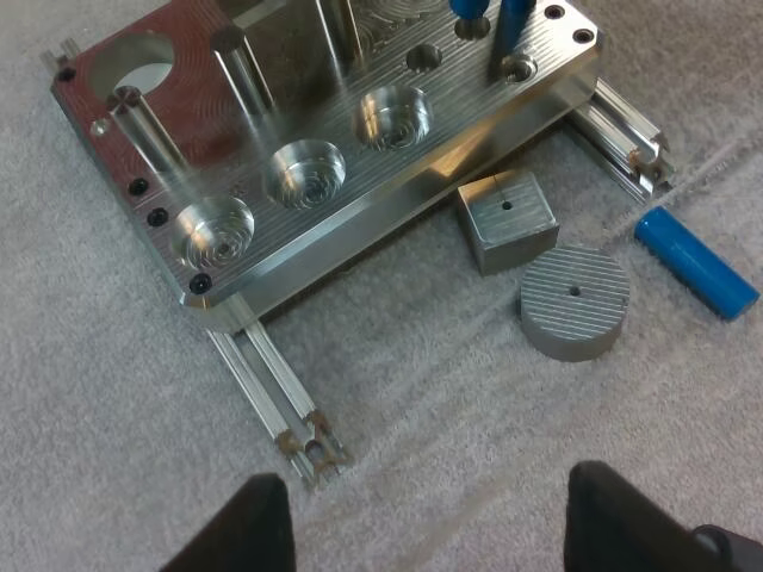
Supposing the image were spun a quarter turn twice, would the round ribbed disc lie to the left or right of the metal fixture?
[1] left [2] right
1

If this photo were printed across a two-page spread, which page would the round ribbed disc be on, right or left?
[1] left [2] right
2

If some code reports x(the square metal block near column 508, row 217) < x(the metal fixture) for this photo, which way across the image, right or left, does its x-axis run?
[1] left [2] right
1

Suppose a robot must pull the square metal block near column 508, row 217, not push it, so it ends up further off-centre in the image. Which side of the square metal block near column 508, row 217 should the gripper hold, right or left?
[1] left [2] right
2

